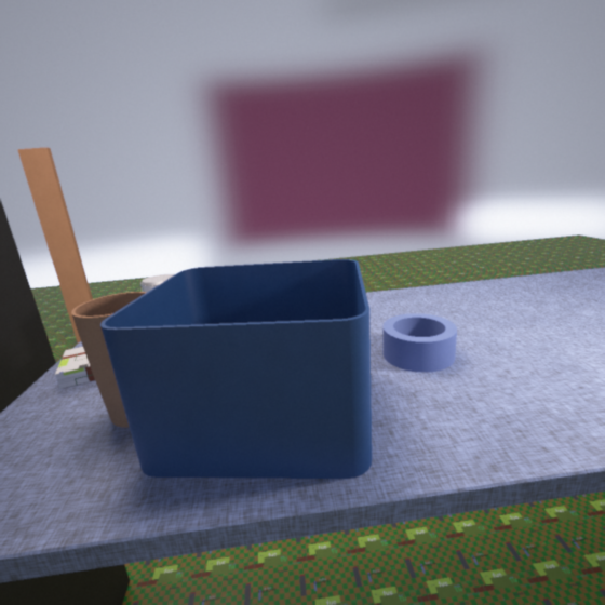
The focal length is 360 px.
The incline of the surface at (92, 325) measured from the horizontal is 89 deg.
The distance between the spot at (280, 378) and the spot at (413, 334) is 13.6 inches.
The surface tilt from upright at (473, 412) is 90 deg.
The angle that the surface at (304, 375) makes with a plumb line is 0 deg.
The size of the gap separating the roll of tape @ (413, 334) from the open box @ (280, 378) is 1.9 inches.
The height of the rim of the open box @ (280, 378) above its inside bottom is 6.4 inches.
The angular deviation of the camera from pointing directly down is 71 deg.
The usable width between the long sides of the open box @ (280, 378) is 8.5 inches.
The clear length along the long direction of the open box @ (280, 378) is 9.5 inches.
